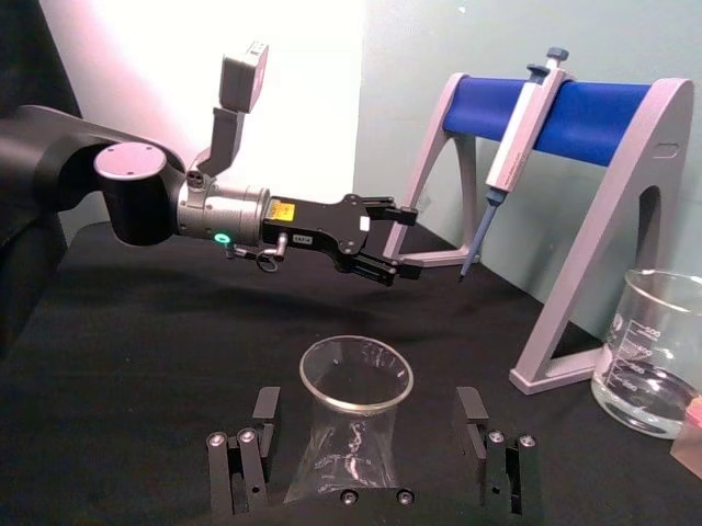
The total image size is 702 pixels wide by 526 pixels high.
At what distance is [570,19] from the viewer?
501 mm

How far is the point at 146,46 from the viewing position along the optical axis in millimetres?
900

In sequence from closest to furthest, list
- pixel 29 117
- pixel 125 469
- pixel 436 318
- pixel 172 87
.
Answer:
pixel 125 469 → pixel 29 117 → pixel 436 318 → pixel 172 87

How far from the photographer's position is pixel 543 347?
382 mm

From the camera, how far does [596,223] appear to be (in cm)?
35.2

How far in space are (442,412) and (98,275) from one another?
1.469 feet

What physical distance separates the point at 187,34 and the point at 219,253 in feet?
1.875

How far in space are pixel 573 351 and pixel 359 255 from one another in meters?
0.267

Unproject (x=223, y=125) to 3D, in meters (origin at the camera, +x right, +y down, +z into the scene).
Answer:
(-0.094, -0.104, 0.323)

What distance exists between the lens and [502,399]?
384 mm

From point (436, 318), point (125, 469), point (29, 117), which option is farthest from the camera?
point (436, 318)

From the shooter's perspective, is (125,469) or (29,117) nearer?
(125,469)

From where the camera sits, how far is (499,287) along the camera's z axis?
60.2 centimetres

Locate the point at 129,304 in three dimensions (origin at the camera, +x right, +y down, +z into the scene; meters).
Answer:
(-0.245, 0.046, 0.482)

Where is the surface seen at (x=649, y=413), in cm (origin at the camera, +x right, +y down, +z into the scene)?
(24.6, 12.3, 34.9)

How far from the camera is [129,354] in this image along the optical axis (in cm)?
39.9

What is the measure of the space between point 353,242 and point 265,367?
140 mm

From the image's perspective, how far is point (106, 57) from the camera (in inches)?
35.04

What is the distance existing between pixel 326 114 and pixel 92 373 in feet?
2.771

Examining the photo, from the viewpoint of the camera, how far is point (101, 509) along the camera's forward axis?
10.24 inches

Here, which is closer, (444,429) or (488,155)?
(444,429)

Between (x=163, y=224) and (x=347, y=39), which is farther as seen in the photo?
(x=347, y=39)

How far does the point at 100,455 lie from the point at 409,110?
0.764m
